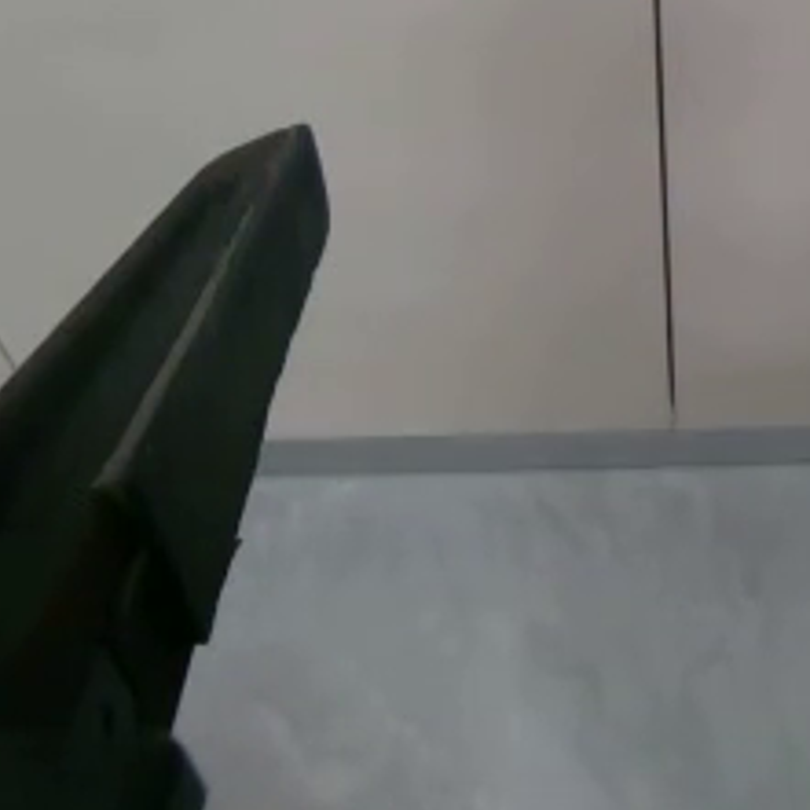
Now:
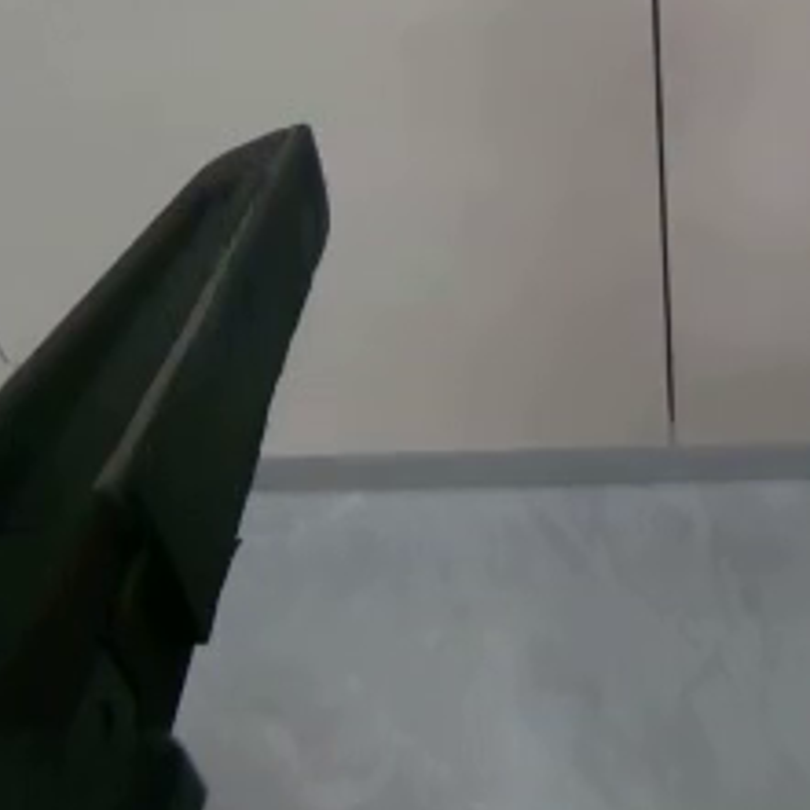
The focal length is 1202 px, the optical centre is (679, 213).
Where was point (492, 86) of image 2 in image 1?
[490, 59]
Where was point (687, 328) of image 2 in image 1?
[688, 308]
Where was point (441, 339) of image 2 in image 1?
[439, 319]
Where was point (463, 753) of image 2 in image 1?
[462, 739]
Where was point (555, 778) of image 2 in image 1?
[554, 765]
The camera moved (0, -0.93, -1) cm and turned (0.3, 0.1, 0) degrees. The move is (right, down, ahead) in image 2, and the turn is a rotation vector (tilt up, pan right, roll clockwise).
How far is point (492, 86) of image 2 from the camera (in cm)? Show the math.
Match in image 1: (490, 59)
Lens distortion: small
Without the rotation = (490, 59) rotated by (-0.3, -0.1, 0) degrees = (488, 65)
Parallax in y = 65 - 86 = -21 px
Pixels from centre = 65 - 213 = -148 px
Depth = (focal length * move down - pixels from centre * move ahead) / parallax = (1202 * (-0.93) - (-148) * (-1)) / (-21) = (-1117.86 - 148) / (-21) = -1265.86 / (-21) = 60.3 cm
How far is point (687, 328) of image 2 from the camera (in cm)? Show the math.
Match in image 1: (688, 308)
Lens distortion: small
Without the rotation = (688, 308) rotated by (-0.3, -0.1, 0) degrees = (686, 314)
Parallax in y = 314 - 328 = -14 px
Pixels from centre = 314 - 213 = 101 px
Depth = (focal length * move down - pixels from centre * move ahead) / parallax = (1202 * (-0.93) - 101 * (-1)) / (-14) = (-1117.86 - (-101)) / (-14) = -1016.86 / (-14) = 72.6 cm
